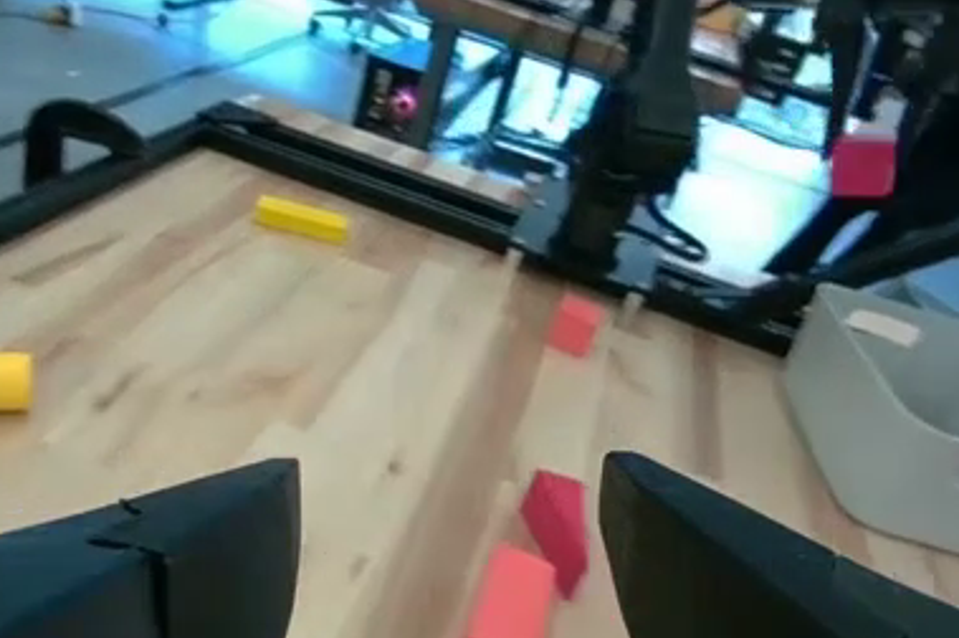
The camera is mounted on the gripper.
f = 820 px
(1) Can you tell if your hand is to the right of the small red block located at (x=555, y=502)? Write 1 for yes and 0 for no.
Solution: 0
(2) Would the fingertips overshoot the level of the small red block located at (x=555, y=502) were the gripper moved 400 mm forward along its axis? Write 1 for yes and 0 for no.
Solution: 1
